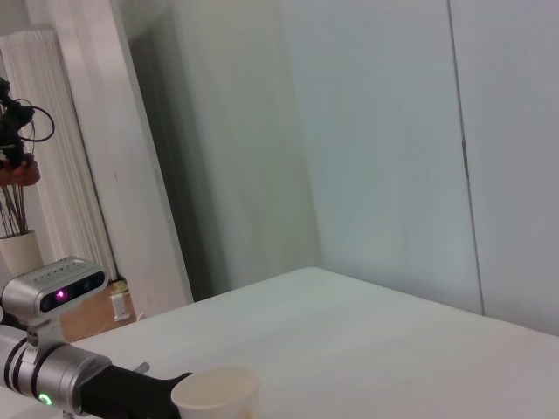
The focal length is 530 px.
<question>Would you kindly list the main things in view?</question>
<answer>Robot arm, camera, cup, table, wall panels, curtain, potted stems</answer>
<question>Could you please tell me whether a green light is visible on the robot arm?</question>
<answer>Yes, there is.</answer>
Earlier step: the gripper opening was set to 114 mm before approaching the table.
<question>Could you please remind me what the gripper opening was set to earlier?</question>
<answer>The gripper opening was set to 114 mm.</answer>
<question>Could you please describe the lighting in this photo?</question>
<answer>The lighting is soft and fairly dim, with muted colours on the pale surfaces.</answer>
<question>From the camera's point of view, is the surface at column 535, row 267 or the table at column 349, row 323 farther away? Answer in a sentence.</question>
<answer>Of the two, the table at column 349, row 323 and the surface at column 535, row 267, the farther is the table at column 349, row 323.</answer>
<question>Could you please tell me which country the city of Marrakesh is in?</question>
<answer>Morocco</answer>
